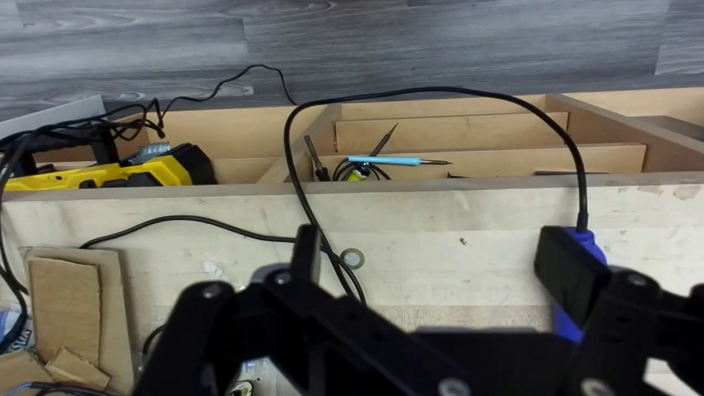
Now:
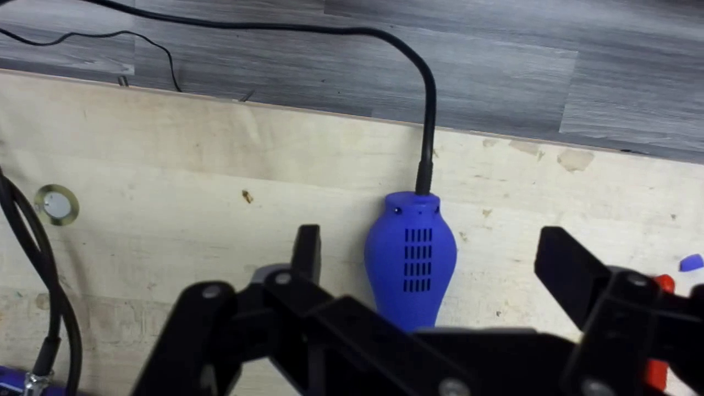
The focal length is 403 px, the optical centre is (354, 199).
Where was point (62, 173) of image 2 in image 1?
[354, 241]
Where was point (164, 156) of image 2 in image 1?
[412, 225]
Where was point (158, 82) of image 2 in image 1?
[275, 96]
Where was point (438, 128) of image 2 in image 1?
[586, 186]
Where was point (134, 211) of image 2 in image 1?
[396, 257]
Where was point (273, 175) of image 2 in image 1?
[479, 227]
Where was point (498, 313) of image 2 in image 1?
hidden
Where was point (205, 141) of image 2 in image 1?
[436, 213]
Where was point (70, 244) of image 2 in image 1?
[361, 278]
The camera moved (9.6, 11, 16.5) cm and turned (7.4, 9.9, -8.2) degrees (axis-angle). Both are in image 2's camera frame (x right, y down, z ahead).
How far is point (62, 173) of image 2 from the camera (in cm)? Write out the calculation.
In image 1: (354, 241)
Lens distortion: small
Corrected for the turn = (354, 241) rotated by (-7.4, -9.9, 8.2) degrees = (273, 290)
Shift in x = 273 - 62 = 211 px
Pixels from centre = 273 - 354 = -81 px
Depth = (focal length * move right - pixels from centre * move ahead) / shift = (403 * 9.6 - (-81) * 16.5) / 211 = (3868.8 - (-1336.5)) / 211 = 5205.3 / 211 = 24.7 cm
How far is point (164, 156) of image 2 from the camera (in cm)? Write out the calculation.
In image 1: (412, 225)
Lens distortion: small
Corrected for the turn = (412, 225) rotated by (-7.4, -9.9, 8.2) degrees = (334, 281)
Shift in x = 334 - 164 = 170 px
Pixels from centre = 334 - 354 = -20 px
Depth = (focal length * move right - pixels from centre * move ahead) / shift = (403 * 9.6 - (-20) * 16.5) / 170 = (3868.8 - (-330)) / 170 = 4198.8 / 170 = 24.7 cm
